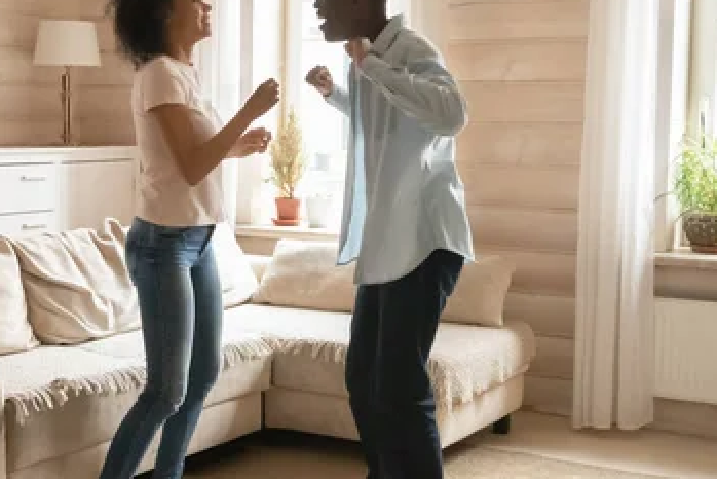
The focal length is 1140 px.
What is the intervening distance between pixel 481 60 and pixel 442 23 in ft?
0.73

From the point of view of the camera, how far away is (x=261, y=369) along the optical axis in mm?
3731

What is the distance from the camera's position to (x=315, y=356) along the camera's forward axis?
12.1 ft

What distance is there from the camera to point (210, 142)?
105 inches

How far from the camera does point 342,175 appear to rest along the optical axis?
16.4 feet

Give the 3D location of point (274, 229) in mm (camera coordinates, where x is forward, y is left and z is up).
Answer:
(4959, 369, 45)

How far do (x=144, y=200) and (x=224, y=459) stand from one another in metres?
1.28

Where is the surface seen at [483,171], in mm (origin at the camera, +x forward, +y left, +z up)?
(4515, -491, 268)

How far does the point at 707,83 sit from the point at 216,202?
2341mm

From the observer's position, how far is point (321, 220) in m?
4.94

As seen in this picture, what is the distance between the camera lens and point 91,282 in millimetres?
3683

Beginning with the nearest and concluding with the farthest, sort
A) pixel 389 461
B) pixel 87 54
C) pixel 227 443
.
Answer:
pixel 389 461 < pixel 227 443 < pixel 87 54

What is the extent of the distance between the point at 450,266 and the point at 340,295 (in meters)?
1.54

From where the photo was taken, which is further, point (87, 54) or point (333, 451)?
point (87, 54)

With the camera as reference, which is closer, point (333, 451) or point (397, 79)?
point (397, 79)

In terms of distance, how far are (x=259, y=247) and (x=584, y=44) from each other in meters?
1.66

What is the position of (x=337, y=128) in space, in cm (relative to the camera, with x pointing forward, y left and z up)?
(508, 9, 50)

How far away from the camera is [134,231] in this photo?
2.77 meters

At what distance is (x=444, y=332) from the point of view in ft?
12.8

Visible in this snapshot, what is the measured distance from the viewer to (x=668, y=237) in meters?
4.39

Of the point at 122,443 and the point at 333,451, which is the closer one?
the point at 122,443

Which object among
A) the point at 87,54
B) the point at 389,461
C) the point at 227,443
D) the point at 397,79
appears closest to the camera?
the point at 397,79

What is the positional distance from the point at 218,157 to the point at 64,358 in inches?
38.0
